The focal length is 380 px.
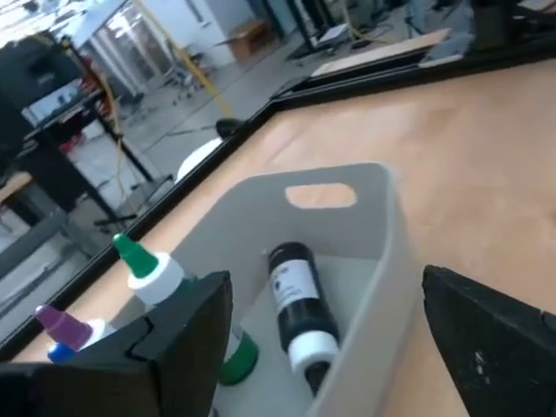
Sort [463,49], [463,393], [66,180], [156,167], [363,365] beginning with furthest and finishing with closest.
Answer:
[156,167], [66,180], [463,49], [363,365], [463,393]

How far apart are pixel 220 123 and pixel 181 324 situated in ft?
2.045

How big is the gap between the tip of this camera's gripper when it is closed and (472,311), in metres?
0.041

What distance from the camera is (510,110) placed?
1.075ft

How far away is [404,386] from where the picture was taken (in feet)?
0.618

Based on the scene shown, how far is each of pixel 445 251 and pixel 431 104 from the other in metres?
0.229

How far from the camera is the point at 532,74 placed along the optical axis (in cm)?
35.5

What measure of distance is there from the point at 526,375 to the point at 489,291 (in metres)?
0.023

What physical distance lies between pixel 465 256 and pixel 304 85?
50.1 cm

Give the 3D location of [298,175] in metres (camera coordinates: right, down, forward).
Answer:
(0.014, -0.023, 0.258)

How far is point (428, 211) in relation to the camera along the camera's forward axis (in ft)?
0.917

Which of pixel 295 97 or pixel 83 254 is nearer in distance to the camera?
pixel 295 97

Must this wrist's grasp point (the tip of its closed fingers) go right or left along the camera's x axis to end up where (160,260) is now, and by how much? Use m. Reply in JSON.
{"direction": "left", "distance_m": 0.078}

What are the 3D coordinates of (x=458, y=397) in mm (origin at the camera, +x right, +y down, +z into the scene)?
(84, 89, 171)

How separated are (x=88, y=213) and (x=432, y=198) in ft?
11.218

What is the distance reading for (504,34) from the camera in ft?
1.245

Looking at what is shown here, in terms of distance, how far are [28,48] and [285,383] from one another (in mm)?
3317

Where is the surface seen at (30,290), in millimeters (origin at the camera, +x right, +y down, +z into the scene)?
(-1749, 579, 2683)

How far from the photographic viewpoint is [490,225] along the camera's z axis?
0.786 feet

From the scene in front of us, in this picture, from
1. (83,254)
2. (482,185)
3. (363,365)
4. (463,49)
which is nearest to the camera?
(363,365)

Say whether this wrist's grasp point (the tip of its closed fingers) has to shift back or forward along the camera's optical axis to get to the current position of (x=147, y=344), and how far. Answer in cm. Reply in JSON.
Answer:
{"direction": "back", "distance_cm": 4.5}

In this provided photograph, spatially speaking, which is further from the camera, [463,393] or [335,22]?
[335,22]

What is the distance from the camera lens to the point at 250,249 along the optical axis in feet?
0.971

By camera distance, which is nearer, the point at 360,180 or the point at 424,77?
the point at 360,180

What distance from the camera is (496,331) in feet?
0.235

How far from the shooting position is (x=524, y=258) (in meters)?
0.209

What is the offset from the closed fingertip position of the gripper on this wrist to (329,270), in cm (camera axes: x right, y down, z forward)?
(2.5, 2.6, 17.0)
